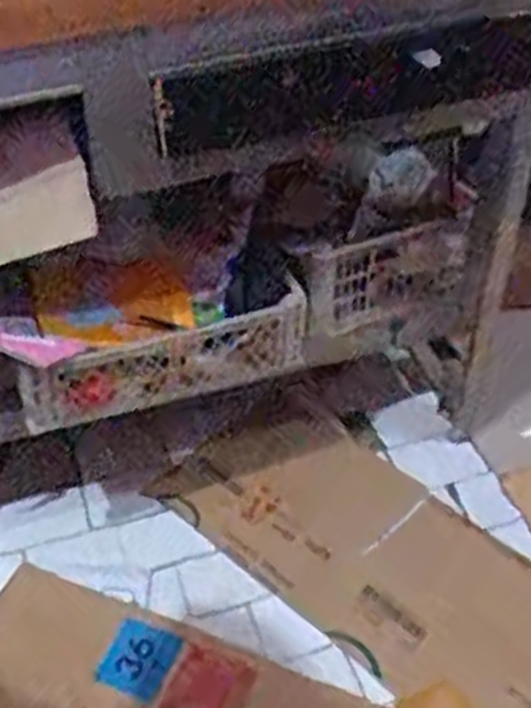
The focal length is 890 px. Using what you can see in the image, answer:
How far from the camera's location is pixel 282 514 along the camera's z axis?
1378 mm

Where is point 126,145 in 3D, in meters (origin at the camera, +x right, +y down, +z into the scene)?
(-0.148, -0.222, 0.938)

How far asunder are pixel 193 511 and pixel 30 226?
1.903ft

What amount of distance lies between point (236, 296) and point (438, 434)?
1.666 feet

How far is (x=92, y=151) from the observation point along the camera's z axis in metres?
0.94

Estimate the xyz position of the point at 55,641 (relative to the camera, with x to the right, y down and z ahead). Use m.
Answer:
(-0.291, 0.398, 1.235)

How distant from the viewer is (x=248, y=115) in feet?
3.19

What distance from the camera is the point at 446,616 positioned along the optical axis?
4.106ft

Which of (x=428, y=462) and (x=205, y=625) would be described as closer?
(x=205, y=625)

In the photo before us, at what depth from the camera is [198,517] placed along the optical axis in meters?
1.37

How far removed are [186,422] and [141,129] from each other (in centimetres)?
62.8

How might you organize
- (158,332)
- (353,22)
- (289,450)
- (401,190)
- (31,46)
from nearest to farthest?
1. (31,46)
2. (353,22)
3. (158,332)
4. (401,190)
5. (289,450)

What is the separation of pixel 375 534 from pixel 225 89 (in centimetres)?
72.3

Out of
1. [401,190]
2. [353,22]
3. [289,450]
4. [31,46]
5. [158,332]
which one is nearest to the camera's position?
[31,46]

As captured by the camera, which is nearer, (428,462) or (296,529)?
(296,529)

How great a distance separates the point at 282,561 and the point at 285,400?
29.0 cm

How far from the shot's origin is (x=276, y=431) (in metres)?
1.47

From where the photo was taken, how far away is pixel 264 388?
1495 mm

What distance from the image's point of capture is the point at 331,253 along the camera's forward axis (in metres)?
1.19

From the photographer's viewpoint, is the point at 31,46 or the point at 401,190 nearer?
the point at 31,46

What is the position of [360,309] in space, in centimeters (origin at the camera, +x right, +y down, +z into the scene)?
(13.3, -6.2, 126.8)

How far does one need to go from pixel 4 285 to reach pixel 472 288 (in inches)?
26.97

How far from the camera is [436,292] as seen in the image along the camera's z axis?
1.36 metres
